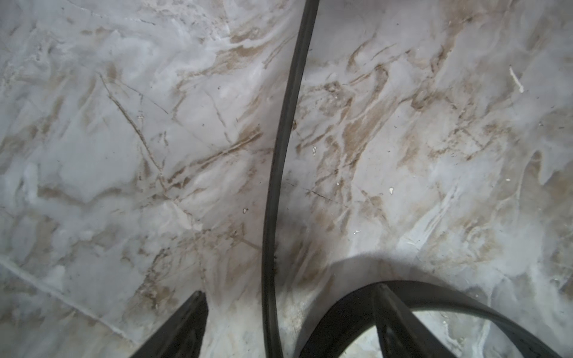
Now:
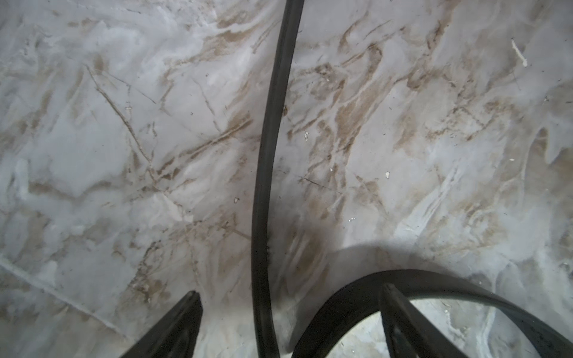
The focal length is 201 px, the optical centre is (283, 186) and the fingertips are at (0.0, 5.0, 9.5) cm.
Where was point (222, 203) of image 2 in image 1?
[231, 213]
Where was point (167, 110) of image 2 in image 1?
[179, 120]
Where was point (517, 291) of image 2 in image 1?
[511, 305]
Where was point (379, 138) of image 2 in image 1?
[384, 155]
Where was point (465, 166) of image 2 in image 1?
[464, 184]
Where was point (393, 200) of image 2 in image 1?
[396, 214]
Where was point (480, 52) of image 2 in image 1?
[480, 77]
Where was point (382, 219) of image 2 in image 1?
[385, 233]
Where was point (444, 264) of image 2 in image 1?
[443, 277]
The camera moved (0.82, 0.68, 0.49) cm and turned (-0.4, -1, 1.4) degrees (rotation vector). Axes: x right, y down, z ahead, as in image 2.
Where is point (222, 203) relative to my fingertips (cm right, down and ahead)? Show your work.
In image 1: (231, 213)
Lens distortion: small
Without the rotation = (231, 213) rotated by (0.4, 1, -1.4) degrees = (235, 213)
Shift in x = 235 - 222 = 13 px
Pixels from centre = 235 - 283 = -48 px
Depth = (focal length * move right - pixels from centre * move ahead) / shift = (201 * 0.82 - (-48) * 0.49) / 13 = (164.82 - (-23.52)) / 13 = 188.34 / 13 = 14.5 cm
Right of the camera = (x - centre x) * depth / focal length = (222 - 283) * 14.5 / 201 = -4.4 cm
Down from the camera = (y - centre y) * depth / focal length = (203 - 186) * 14.5 / 201 = 1.2 cm
From the fingertips = (right, down, depth) - fingertips = (-4.4, 1.2, 14.5) - (0.0, 5.0, 9.5) = (-4.4, -3.8, 5.0) cm
If I closed now, would that point be between the fingertips? no
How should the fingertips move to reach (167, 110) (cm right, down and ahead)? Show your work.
In image 1: (179, 120)
Lens distortion: small
Without the rotation = (179, 120) rotated by (0.4, 1, -1.4) degrees = (182, 122)
Shift in x = 182 - 167 = 15 px
Pixels from centre = 182 - 283 = -101 px
Depth = (focal length * move right - pixels from centre * move ahead) / shift = (201 * 0.82 - (-101) * 0.49) / 15 = (164.82 - (-49.49)) / 15 = 214.31 / 15 = 14.3 cm
Right of the camera: about -8.2 cm
Down from the camera: about -5.1 cm
From the fingertips = (right, down, depth) - fingertips = (-8.2, -5.1, 14.3) - (0.0, 5.0, 9.5) = (-8.2, -10.1, 4.8) cm
If I closed now, would that point be between the fingertips? no
